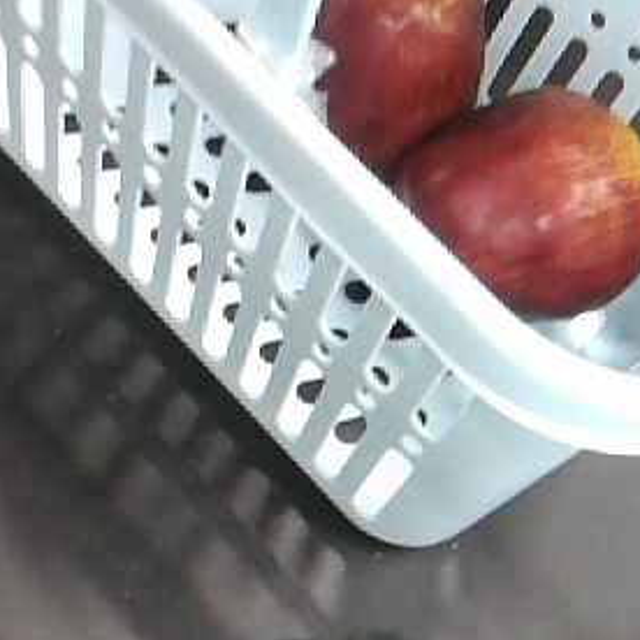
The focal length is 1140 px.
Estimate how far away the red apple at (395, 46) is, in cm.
35.5
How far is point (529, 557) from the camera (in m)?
0.365
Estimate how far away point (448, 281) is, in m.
0.218
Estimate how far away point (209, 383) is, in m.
0.361
